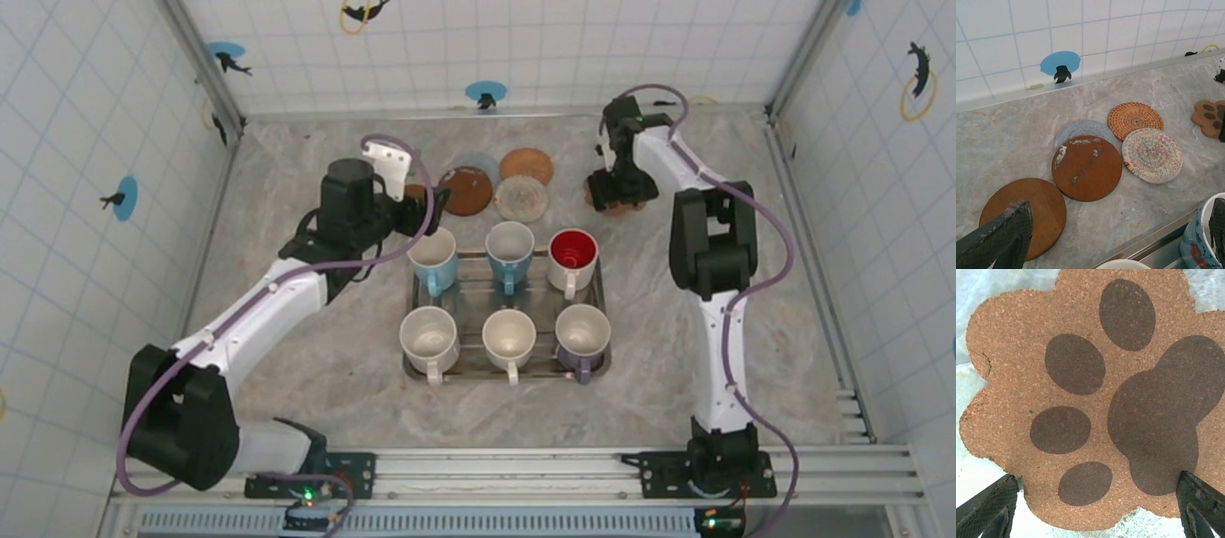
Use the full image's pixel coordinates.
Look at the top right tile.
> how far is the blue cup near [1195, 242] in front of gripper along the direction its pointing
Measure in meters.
0.076
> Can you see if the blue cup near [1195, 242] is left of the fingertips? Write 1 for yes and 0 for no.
0
